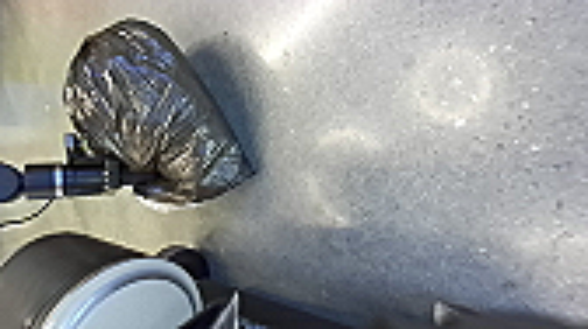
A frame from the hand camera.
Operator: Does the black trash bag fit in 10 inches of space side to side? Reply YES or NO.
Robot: YES
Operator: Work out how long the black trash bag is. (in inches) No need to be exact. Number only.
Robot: 11
